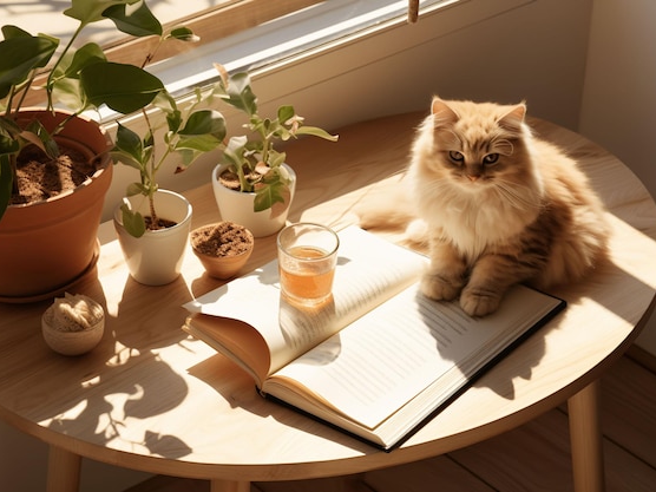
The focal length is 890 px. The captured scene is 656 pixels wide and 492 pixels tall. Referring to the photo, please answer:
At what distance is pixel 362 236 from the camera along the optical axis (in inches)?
53.5

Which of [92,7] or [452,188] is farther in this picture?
[452,188]

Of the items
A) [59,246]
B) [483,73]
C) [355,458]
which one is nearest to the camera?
[355,458]

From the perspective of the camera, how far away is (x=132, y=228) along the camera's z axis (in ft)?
3.96

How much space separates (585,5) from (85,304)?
134cm

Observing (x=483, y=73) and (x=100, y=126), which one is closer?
(x=100, y=126)

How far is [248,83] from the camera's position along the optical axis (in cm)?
133

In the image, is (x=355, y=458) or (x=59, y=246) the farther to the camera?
(x=59, y=246)

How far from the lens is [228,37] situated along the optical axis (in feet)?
5.43

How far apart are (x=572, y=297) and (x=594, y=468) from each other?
1.12 feet

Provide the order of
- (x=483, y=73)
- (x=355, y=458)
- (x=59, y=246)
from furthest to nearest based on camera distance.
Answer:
(x=483, y=73) > (x=59, y=246) > (x=355, y=458)

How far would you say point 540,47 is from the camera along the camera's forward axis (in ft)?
6.43

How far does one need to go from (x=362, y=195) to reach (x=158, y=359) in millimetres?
484

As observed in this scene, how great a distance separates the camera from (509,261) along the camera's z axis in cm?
126

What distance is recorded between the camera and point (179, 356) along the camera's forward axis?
3.84 feet

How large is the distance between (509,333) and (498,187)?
208 mm

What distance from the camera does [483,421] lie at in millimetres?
1053

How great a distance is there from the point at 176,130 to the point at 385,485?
3.12 ft

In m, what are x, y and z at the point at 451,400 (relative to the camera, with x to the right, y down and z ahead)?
(0.15, 0.19, 1.09)

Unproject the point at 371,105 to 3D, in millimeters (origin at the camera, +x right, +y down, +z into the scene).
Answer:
(85, -276, 1751)

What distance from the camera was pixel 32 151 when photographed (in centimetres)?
125

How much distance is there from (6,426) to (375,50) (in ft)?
3.14

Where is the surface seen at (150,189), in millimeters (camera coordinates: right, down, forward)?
(-252, -80, 1260)
